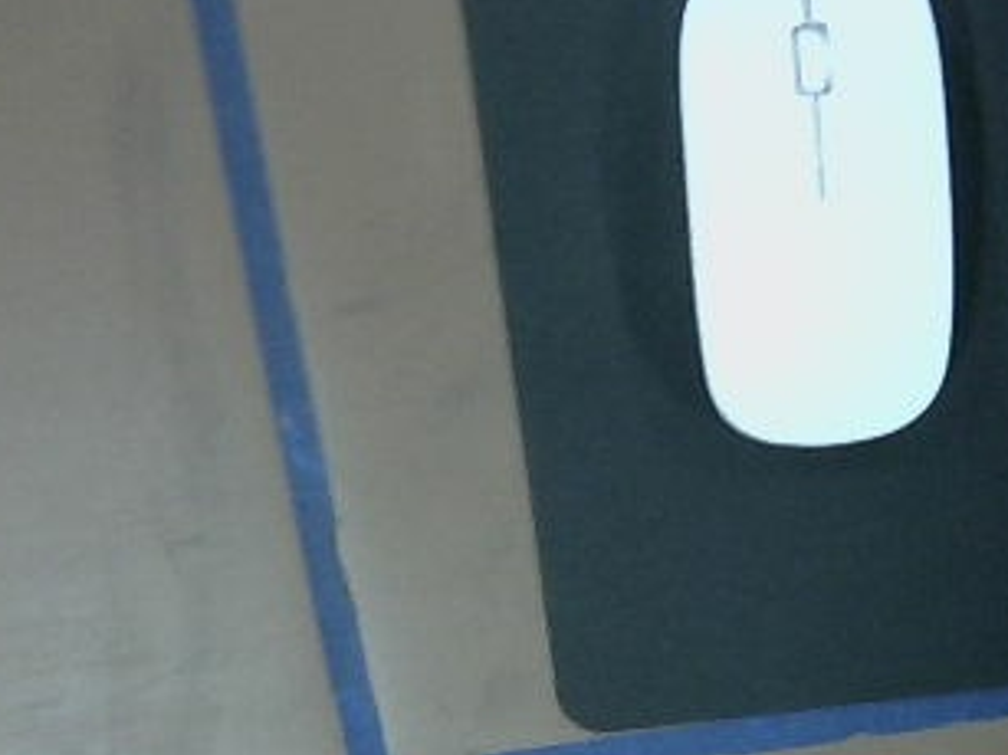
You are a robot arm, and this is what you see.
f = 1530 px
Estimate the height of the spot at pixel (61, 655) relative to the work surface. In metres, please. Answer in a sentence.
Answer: The spot at pixel (61, 655) is 0.000 m above the work surface.
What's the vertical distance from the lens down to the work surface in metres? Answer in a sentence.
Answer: The lens's height over the work surface is 0.360 m.
